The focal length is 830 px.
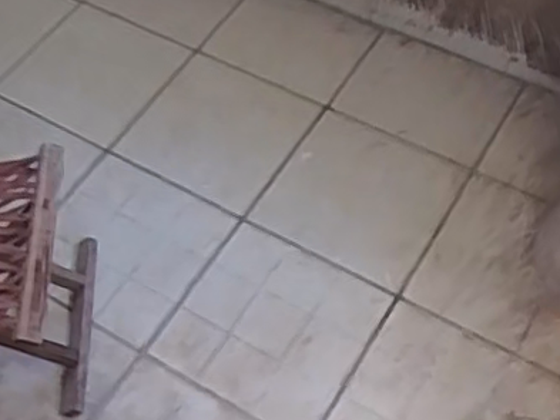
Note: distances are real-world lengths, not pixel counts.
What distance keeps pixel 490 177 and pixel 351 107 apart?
1.013 ft

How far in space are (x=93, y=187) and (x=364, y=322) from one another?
0.58 metres

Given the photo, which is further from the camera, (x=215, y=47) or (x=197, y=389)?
(x=215, y=47)

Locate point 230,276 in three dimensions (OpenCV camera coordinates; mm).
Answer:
(-87, 117, 1449)

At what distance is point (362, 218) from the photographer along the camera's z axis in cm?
153.5

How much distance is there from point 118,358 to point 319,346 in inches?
13.17

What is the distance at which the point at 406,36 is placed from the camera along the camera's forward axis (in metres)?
1.80

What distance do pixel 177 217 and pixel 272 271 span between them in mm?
215

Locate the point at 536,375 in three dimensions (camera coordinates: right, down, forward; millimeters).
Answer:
(406, 262, 1348)

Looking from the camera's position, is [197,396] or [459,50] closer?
[197,396]

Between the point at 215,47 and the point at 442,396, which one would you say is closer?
the point at 442,396

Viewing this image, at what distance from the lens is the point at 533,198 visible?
155.4cm

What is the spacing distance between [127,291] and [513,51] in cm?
88.7

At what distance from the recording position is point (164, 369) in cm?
135.5

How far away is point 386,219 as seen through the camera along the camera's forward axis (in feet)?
5.01

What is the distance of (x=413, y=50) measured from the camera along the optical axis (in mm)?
1756

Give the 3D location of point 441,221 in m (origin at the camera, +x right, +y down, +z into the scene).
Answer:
(0.290, 0.021, 1.526)

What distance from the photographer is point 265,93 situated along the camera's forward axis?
1.73 m

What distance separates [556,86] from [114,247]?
3.038ft

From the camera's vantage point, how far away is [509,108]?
167.6 centimetres

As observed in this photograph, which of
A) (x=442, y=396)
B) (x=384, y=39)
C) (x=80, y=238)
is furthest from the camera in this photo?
(x=384, y=39)

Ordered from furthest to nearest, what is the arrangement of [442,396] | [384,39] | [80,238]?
[384,39]
[80,238]
[442,396]

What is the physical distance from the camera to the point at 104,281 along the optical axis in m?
1.46
